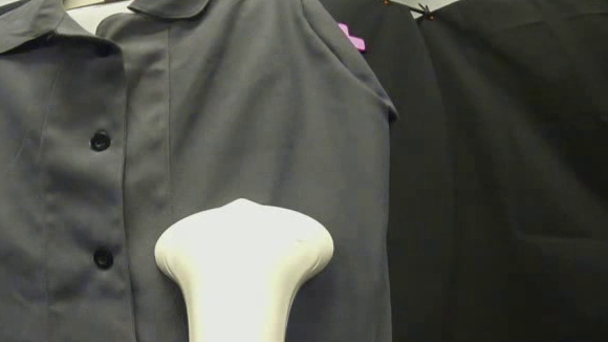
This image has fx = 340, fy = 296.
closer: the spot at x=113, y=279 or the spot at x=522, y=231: the spot at x=113, y=279
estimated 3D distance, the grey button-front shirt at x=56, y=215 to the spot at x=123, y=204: 2 in
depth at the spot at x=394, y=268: 37 in
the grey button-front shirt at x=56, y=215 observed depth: 8 in
